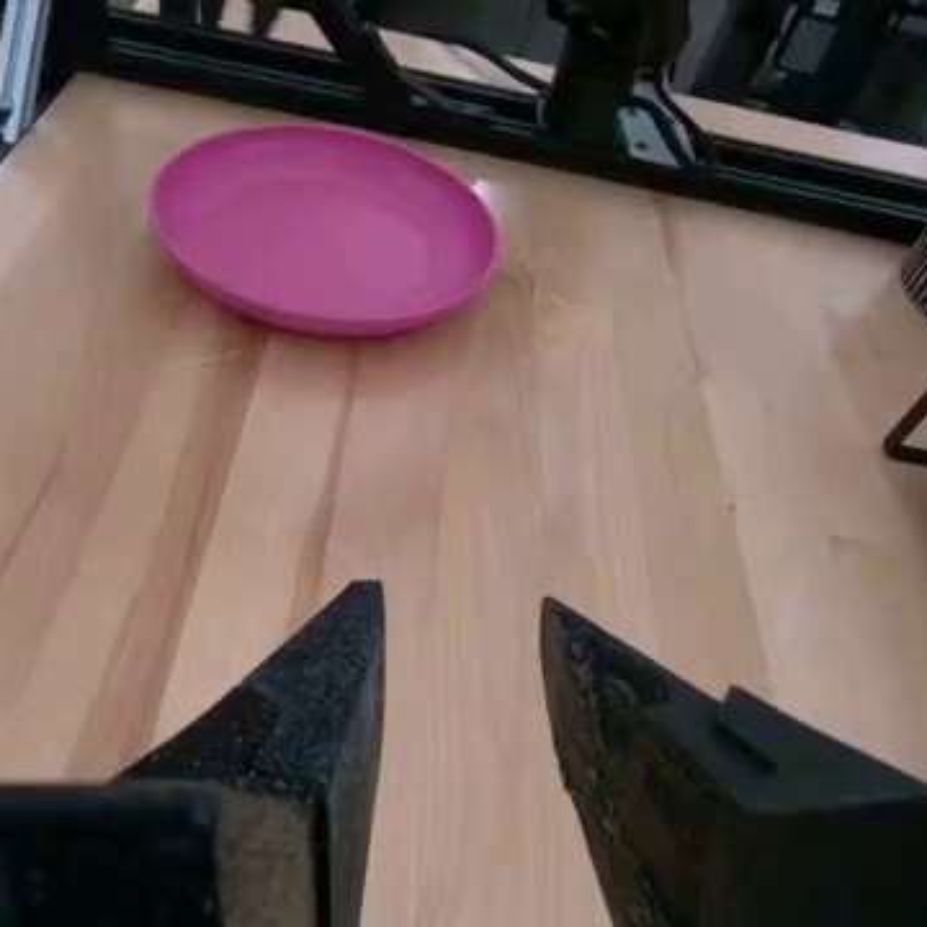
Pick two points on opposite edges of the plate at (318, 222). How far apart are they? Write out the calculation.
Actual span ≈ 18.8 cm
Edges: (155, 229), (495, 229)
Span in pixels = 495 - 155 = 340 px
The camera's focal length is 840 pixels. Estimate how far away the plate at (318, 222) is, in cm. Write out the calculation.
Depth = focal length × actual span / span in pixels = 840 × 18.8 / 340 = 46.4 cm
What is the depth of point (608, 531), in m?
0.370
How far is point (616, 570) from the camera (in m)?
0.357
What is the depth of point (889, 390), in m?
0.475
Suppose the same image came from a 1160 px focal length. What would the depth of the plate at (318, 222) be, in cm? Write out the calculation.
Depth = focal length × actual span / span in pixels = 1160 × 18.8 / 340 = 64.1 cm
